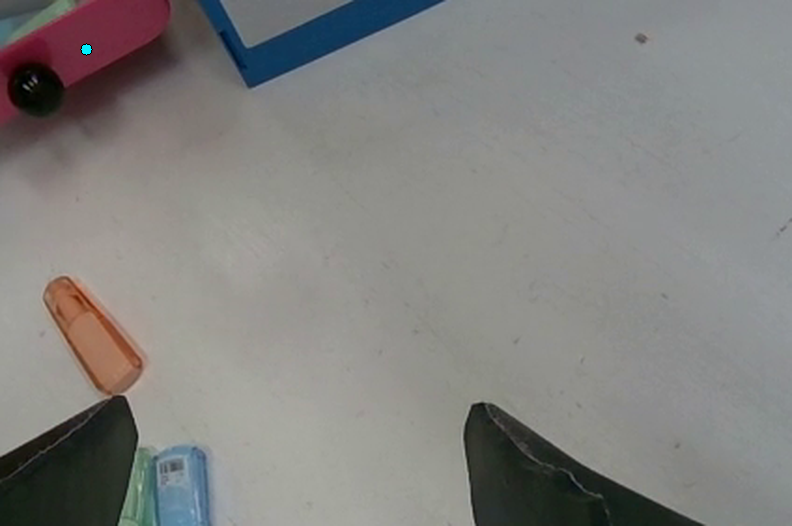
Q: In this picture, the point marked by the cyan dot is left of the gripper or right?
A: Left
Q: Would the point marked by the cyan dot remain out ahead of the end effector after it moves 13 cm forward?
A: Yes
